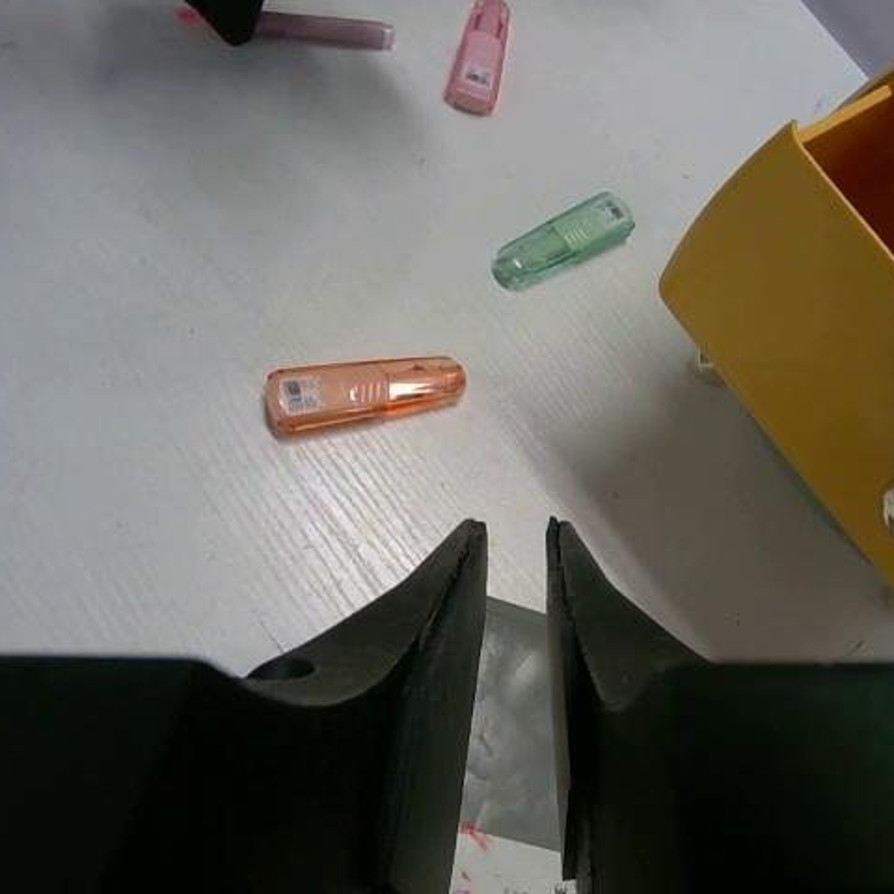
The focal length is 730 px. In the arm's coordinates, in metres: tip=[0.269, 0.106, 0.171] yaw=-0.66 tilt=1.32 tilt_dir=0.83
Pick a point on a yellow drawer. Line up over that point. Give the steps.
Yellow drawer: pixel (857, 377)
Where the gripper would land: (399, 654)
Gap right in the picture ≈ 0.108 m
Gap up in the picture ≈ 0.066 m
Picture right, in the arm's axes = (cos(yaw), sin(yaw)) = (cos(-0.66), sin(-0.66)) = (0.790, -0.613)
Picture up, in the arm's axes = (-sin(yaw), cos(yaw)) = (0.613, 0.790)
Move = gap right · picture right + gap up · picture up = 0.108 · (0.790, -0.613) + 0.066 · (0.613, 0.790) = (0.126, -0.014) m
Goal = tip + move = (0.269, 0.106) + (0.126, -0.014) = (0.395, 0.092) m
Distance to move = √(0.126² + (-0.014)²) = 0.127 m
Lined up to begin with (within 0.02 m)? 0.127 ≥ 0.02, so no
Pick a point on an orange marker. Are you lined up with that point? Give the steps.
Orange marker: pixel (308, 399)
Where the gripper would land: (399, 654)
Gap right in the picture ≈ -0.049 m
Gap up in the picture ≈ 0.096 m
Picture right, in the arm's axes = (cos(yaw), sin(yaw)) = (cos(-0.66), sin(-0.66)) = (0.790, -0.613)
Picture up, in the arm's axes = (-sin(yaw), cos(yaw)) = (0.613, 0.790)
Move = gap right · picture right + gap up · picture up = -0.049 · (0.790, -0.613) + 0.096 · (0.613, 0.790) = (0.020, 0.106) m
Goal = tip + move = (0.269, 0.106) + (0.020, 0.106) = (0.289, 0.212) m
Distance to move = √(0.020² + 0.106²) = 0.108 m
Lined up (within 0.02 m)? 0.108 ≥ 0.02, so no
